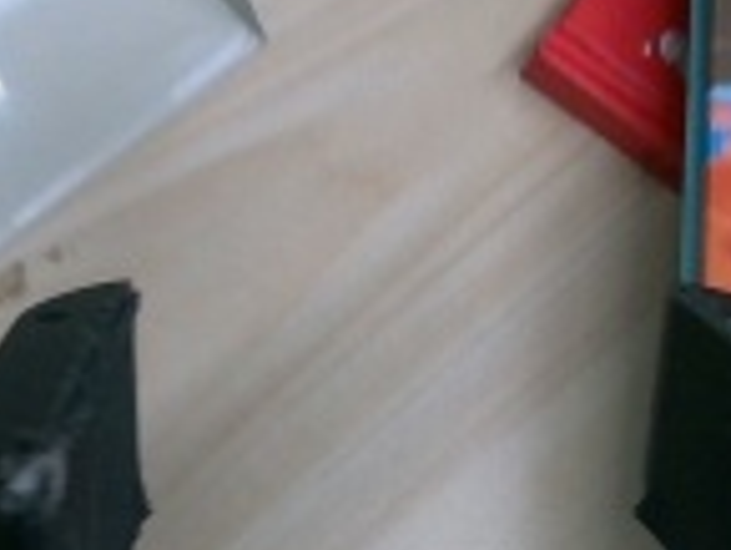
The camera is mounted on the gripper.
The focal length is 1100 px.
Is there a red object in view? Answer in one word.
Yes
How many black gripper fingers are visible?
There are two black gripper fingers visible.
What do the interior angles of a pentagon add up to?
The interior angles of a pentagon add up to 540 degrees.
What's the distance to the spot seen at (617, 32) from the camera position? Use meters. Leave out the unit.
0.220
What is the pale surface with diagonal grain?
A light wood-look surface
